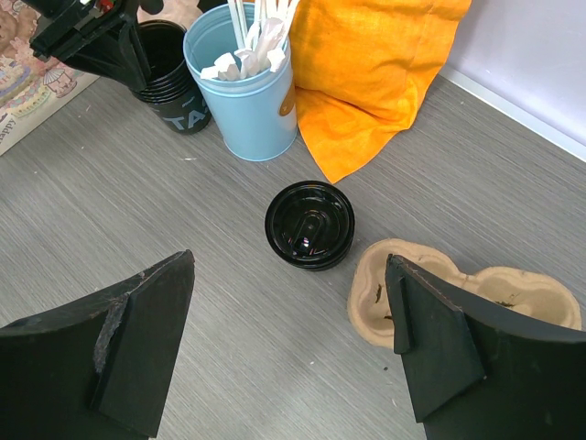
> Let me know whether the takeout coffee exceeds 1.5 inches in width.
Yes
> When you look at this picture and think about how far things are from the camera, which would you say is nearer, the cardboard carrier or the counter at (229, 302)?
The cardboard carrier
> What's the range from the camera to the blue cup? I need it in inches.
Roughly 14.5 inches
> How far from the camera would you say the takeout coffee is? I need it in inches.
Roughly 14.6 inches
